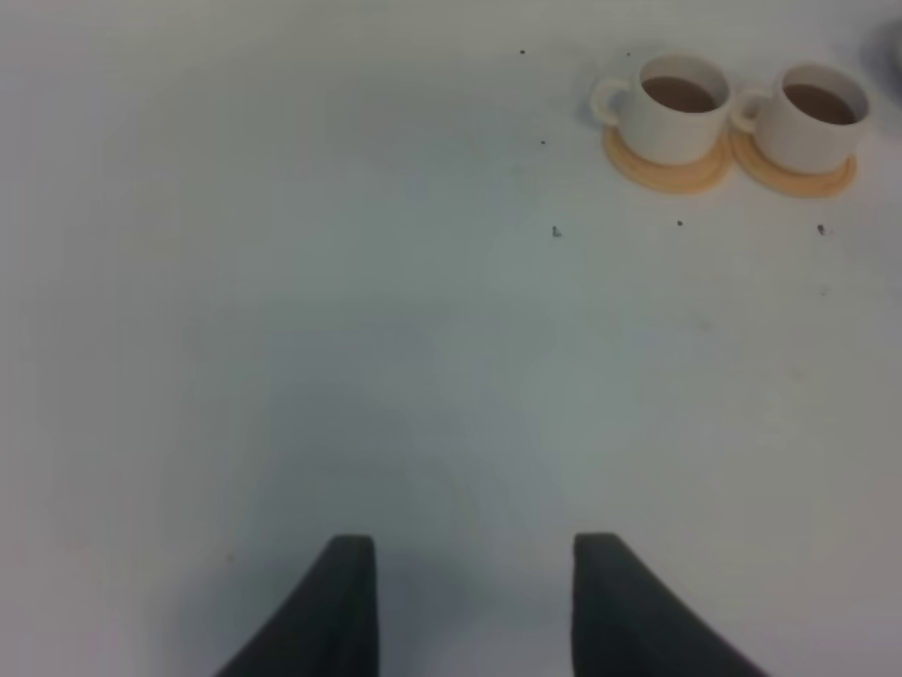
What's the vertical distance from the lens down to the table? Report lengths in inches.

It's 12.4 inches up.

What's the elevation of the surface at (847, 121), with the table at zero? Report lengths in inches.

Its height is 1.5 inches.

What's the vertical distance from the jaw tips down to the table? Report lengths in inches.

The drop is 7.8 inches.

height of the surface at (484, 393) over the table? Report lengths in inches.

It's 0.0 inches up.

